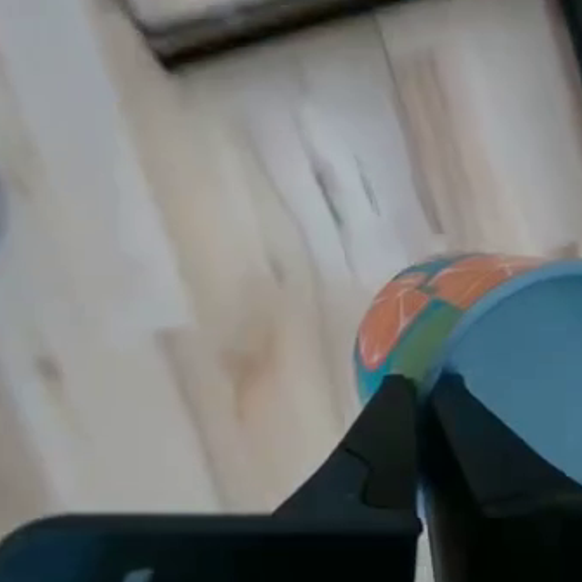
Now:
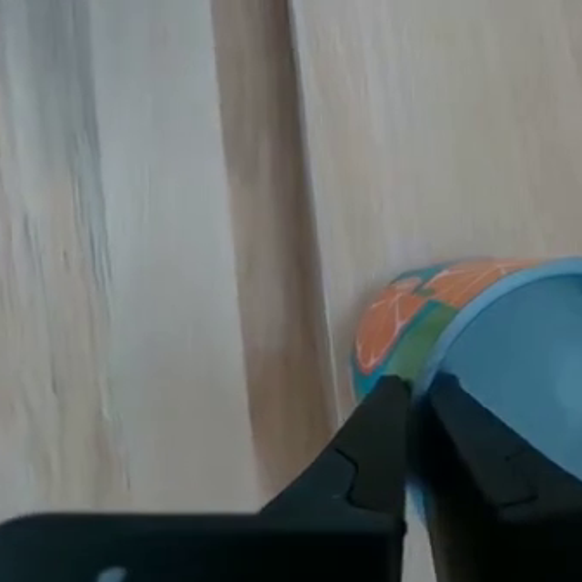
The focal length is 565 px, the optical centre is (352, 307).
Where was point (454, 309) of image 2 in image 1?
moved
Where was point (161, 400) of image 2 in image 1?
out of view
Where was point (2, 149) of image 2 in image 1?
out of view
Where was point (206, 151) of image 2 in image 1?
out of view
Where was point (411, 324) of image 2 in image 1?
moved
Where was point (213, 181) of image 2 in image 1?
out of view
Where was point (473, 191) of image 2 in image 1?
out of view
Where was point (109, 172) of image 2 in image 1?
out of view
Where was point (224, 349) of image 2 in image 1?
out of view
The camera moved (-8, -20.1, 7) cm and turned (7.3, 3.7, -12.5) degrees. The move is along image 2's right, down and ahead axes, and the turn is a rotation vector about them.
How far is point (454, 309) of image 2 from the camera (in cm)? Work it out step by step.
Same point in image 1: it moved, so can't triangulate
Estimated depth ~ 10.3 cm
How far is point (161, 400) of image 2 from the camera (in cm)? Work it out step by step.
Same point in image 1: out of view, so can't triangulate
Estimated depth ~ 19.6 cm
